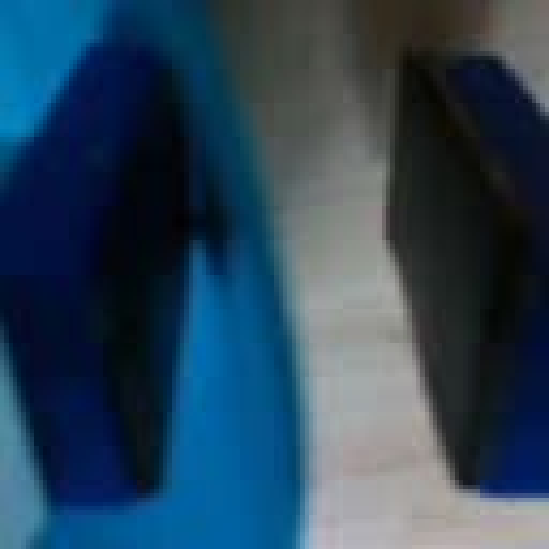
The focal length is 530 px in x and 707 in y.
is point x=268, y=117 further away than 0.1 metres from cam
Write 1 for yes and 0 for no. 0
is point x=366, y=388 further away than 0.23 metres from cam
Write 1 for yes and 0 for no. 0
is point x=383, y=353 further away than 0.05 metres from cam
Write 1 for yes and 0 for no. 1
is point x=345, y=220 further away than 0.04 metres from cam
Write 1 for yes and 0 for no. 1
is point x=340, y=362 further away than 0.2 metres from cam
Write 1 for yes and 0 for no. 0
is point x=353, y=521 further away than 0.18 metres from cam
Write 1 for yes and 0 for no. 0
